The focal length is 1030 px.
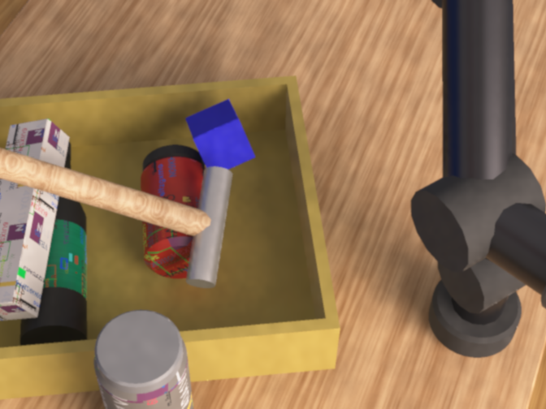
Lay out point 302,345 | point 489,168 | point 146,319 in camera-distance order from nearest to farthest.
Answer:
point 489,168 → point 146,319 → point 302,345

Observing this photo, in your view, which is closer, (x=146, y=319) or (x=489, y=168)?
(x=489, y=168)

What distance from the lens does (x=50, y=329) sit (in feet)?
2.966

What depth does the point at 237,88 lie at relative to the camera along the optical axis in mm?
1053

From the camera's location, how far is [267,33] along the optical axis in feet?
3.956

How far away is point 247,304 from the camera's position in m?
0.983

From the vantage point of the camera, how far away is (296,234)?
1032 millimetres

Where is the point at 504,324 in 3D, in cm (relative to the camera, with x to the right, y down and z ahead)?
(21.0, 10.9, 93.8)

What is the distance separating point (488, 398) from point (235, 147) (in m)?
0.332

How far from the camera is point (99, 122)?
1071 mm

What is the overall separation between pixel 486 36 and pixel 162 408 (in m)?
0.374

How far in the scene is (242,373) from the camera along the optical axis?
93.6 centimetres

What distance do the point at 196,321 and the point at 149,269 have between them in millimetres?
77

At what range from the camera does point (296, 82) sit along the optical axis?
3.471ft

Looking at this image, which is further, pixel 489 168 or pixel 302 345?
pixel 302 345

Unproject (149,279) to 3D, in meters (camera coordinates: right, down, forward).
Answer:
(-0.120, 0.073, 0.999)

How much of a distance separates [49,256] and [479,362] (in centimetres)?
40.9
